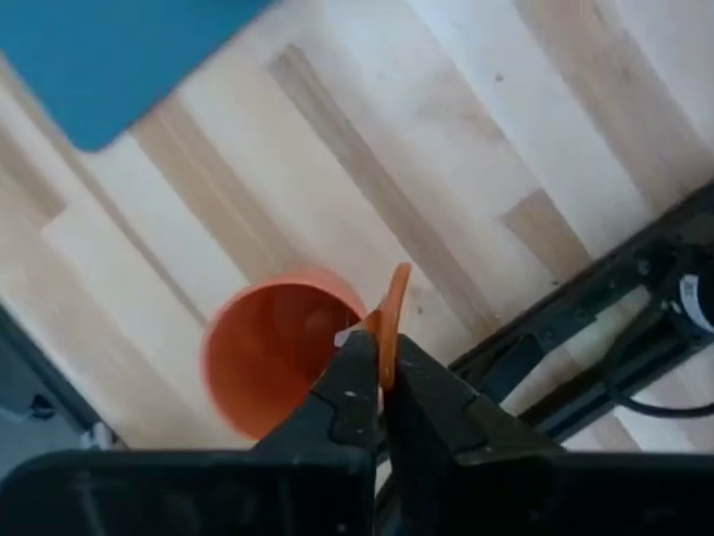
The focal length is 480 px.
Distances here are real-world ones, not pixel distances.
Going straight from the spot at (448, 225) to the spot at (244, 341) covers 13.7 centimetres.
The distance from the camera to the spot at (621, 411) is 30.7 centimetres.
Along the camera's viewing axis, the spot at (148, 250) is 29.9 centimetres out.
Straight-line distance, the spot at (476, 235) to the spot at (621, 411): 14.4 centimetres.
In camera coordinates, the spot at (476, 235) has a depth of 29.3 centimetres.
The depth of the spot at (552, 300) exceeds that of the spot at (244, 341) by 4.3 centimetres.
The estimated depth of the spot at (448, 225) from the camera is 29.3 centimetres.
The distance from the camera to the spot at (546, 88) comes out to 28.0 centimetres.
